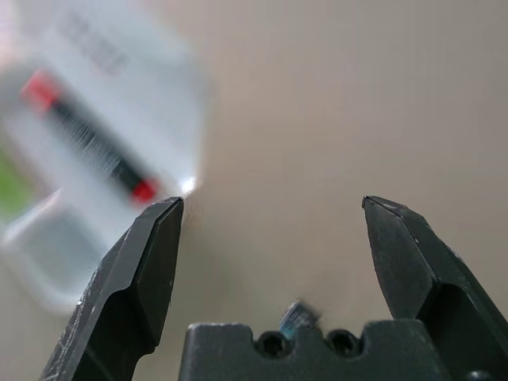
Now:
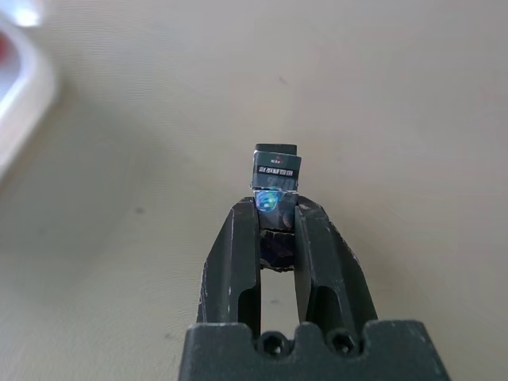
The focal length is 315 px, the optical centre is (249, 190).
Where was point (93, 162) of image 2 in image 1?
[186, 275]
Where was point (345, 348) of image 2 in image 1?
on the gripper
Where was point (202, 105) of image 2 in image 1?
[269, 253]
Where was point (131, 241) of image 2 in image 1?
hidden
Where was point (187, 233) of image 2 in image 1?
hidden
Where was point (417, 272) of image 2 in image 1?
out of view
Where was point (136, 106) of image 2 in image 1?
[224, 243]
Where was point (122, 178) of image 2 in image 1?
[202, 292]
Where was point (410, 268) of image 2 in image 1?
out of view
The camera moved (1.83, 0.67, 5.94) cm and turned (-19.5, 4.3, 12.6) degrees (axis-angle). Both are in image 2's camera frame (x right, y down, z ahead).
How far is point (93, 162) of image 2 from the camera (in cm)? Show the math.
In image 1: (186, 275)
Lens distortion: small
With the camera's turn undone = (186, 275) rotated by (19.5, -4.3, -12.6) degrees = (172, 181)
Disparity in x = 172 - 93 = 79 px
Pixels from centre = 172 - 249 = -77 px
Depth = (focal length * move right - pixels from centre * move ahead) / disparity = (315 * 1.83 - (-77) * 5.94) / 79 = (576.45 - (-457.38)) / 79 = 1033.83 / 79 = 13.1 cm
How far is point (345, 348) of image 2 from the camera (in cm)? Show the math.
In image 1: it moves with the camera, so can't triangulate
Estimated depth: about 6.2 cm
